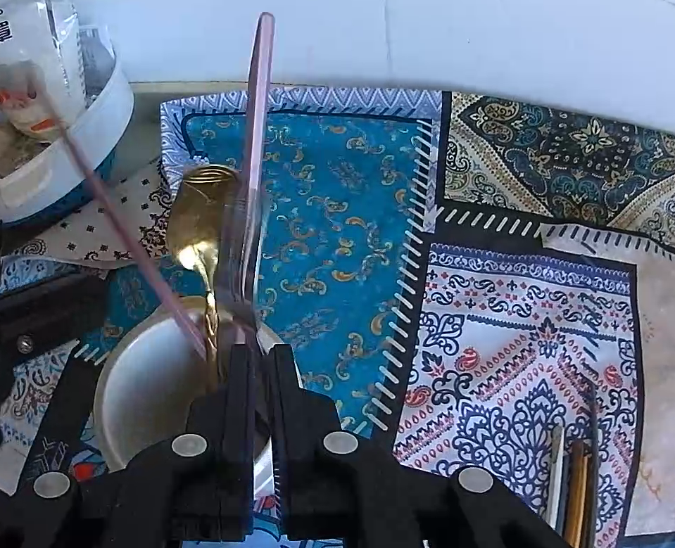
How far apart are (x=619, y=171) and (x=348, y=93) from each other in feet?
0.77

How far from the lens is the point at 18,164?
0.27m

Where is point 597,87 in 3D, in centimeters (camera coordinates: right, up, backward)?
(20.2, 13.0, -26.0)

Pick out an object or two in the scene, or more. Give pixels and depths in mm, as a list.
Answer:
- white cup (139, 399): 181 mm
- steel fork (238, 252): 148 mm
- gold spoon (196, 217): 150 mm

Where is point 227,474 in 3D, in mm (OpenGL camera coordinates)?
(-19, -38, -73)

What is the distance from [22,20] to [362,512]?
30.7 cm

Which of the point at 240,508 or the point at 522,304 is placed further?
the point at 522,304

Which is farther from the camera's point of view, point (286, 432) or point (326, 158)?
point (326, 158)

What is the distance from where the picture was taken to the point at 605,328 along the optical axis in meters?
0.26

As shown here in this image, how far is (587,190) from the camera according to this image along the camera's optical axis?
1.044ft

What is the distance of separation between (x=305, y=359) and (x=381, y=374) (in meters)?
0.05

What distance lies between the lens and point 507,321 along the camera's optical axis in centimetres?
27.4

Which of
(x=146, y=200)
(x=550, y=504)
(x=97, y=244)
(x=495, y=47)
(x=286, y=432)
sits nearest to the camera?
(x=286, y=432)

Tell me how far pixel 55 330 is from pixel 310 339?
18.4cm

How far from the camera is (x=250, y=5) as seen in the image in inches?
10.74

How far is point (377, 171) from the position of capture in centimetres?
33.9

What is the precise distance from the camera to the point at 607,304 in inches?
10.71

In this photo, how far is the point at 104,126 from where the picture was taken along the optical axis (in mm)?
275
